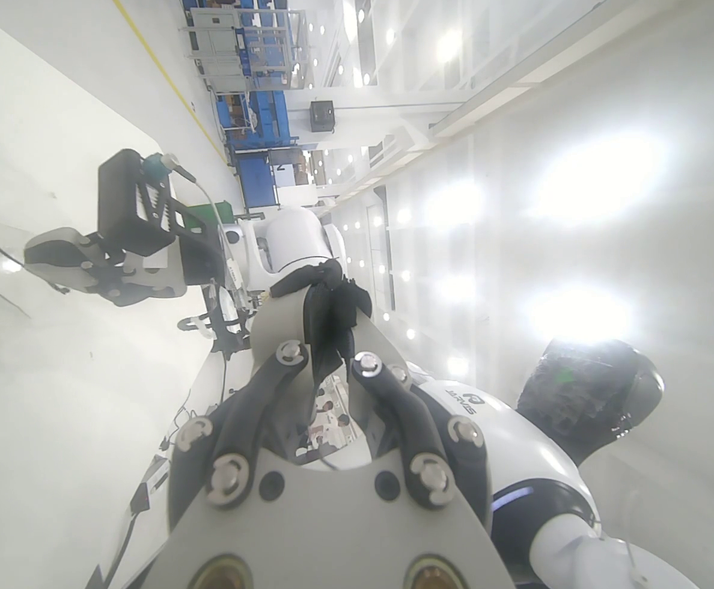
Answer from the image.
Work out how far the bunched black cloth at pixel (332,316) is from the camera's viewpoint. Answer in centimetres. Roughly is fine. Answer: 14 centimetres from the camera.
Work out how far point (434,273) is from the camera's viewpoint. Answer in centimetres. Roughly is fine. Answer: It's about 477 centimetres away.
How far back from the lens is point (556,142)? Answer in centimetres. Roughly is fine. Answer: Maybe 245 centimetres.
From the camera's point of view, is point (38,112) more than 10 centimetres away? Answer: yes
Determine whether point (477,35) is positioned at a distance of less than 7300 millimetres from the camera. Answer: yes
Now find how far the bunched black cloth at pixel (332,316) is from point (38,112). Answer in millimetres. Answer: It's about 450 millimetres.
